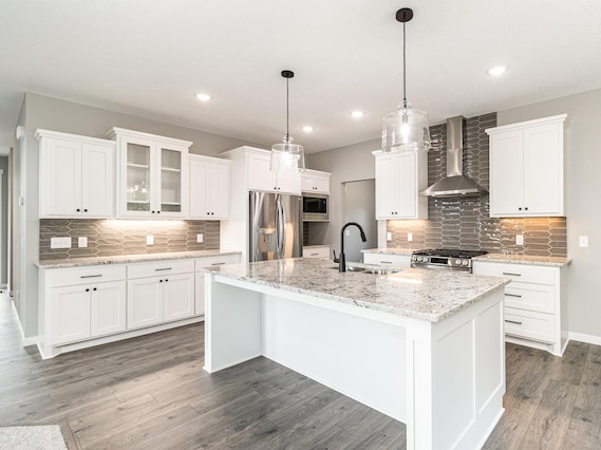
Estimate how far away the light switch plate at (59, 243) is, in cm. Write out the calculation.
Edge pixels: (50, 242), (71, 242)
Real size ≈ 23.5 cm
Size in the image = 71 - 50 = 21 px
Focal length ≈ 340 px
Distance from the camera = focal length × real size / size in the image = 340 × 23.5 / 21 = 380.5 cm
